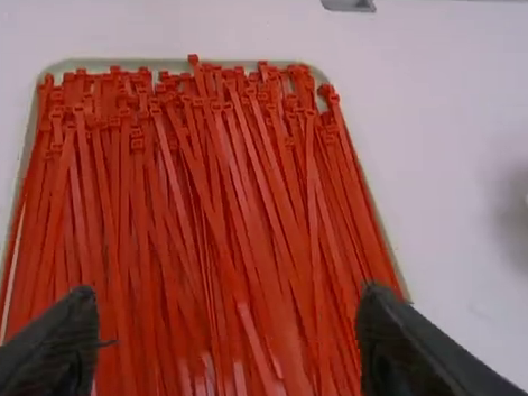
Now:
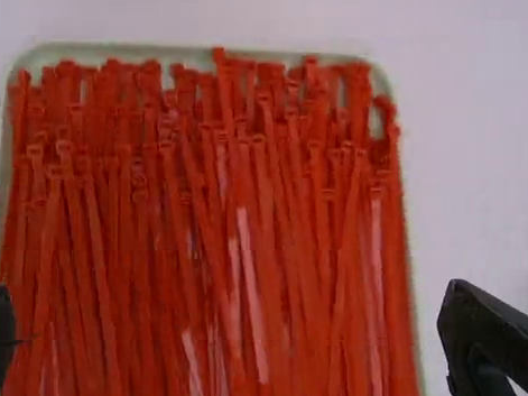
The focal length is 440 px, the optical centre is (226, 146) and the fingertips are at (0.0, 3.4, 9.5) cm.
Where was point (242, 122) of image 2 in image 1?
[215, 101]
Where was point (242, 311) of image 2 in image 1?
[227, 219]
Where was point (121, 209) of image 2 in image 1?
[122, 153]
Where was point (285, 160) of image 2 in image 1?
[250, 118]
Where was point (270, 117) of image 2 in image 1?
[236, 93]
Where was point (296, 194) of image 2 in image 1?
[262, 139]
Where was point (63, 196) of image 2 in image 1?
[76, 142]
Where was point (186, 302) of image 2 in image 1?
[177, 217]
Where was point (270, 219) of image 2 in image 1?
[243, 156]
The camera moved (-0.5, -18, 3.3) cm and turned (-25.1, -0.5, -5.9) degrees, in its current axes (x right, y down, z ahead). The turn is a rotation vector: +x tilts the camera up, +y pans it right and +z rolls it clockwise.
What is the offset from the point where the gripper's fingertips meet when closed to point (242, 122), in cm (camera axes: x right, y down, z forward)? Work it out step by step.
Same point in image 1: (215, 101)
Lens distortion: small
Corrected for the turn = (215, 101) rotated by (25.1, 0.5, 5.9) degrees = (234, -118)
Parallax in y = -118 - 122 = -240 px
Pixels from centre = -118 - 146 = -264 px
Depth = (focal length * move down - pixels from centre * move ahead) / parallax = (440 * (-18) - (-264) * 3.3) / (-240) = (-7920 - (-871.2)) / (-240) = -7048.8 / (-240) = 29.4 cm
Right of the camera = (x - centre x) * depth / focal length = (242 - 226) * 29.4 / 440 = 1.1 cm
Down from the camera = (y - centre y) * depth / focal length = (122 - 146) * 29.4 / 440 = -1.6 cm
From the fingertips = (right, down, depth) - fingertips = (1.1, -1.6, 29.4) - (0.0, 3.4, 9.5) = (1.1, -5.0, 19.9) cm
Between the fingers? no
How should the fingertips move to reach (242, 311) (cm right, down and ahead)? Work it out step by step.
Same point in image 1: (227, 219)
Lens distortion: small
Corrected for the turn = (227, 219) rotated by (25.1, 0.5, 5.9) degrees = (234, 23)
Parallax in y = 23 - 311 = -288 px
Pixels from centre = 23 - 146 = -123 px
Depth = (focal length * move down - pixels from centre * move ahead) / parallax = (440 * (-18) - (-123) * 3.3) / (-288) = (-7920 - (-405.9)) / (-288) = -7514.1 / (-288) = 26.1 cm
Right of the camera = (x - centre x) * depth / focal length = (242 - 226) * 26.1 / 440 = 0.9 cm
Down from the camera = (y - centre y) * depth / focal length = (311 - 146) * 26.1 / 440 = 9.8 cm
From the fingertips = (right, down, depth) - fingertips = (0.9, 9.8, 26.1) - (0.0, 3.4, 9.5) = (0.9, 6.4, 16.6) cm
Between the fingers? no
